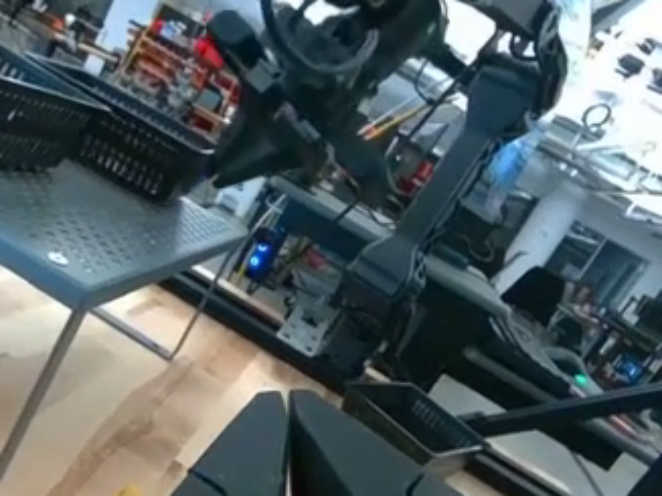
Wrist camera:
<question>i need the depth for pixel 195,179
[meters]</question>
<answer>0.505 m</answer>
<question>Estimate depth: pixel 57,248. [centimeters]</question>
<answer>29.0 cm</answer>
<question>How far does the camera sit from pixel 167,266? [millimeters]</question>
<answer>369 mm</answer>
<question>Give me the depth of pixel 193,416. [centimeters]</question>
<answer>51.6 cm</answer>
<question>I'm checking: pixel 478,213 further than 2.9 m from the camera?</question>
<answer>no</answer>
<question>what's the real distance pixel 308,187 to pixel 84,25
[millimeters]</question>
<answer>3289 mm</answer>
